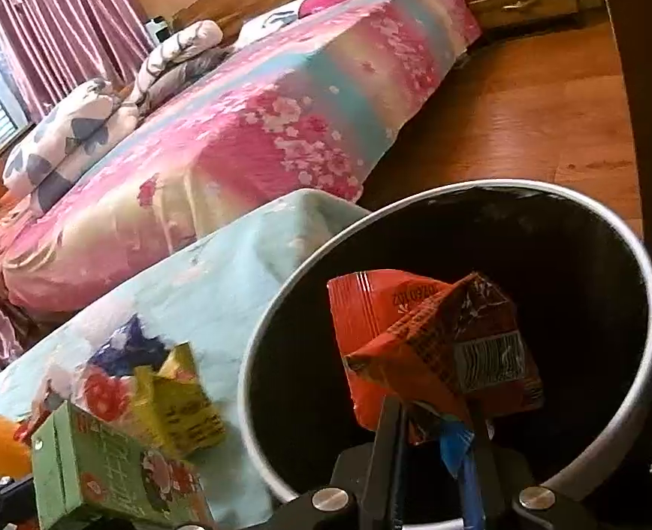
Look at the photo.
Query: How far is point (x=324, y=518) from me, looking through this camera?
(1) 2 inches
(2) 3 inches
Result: 2
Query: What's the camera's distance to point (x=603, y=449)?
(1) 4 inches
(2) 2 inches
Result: 1
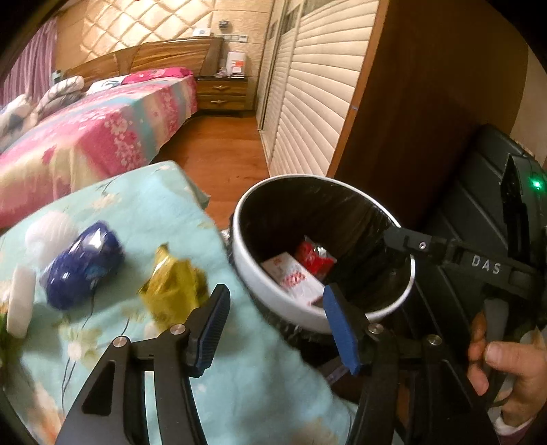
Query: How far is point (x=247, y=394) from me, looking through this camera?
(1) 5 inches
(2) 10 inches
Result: 1
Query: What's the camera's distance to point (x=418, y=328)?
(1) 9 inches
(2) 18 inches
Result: 2
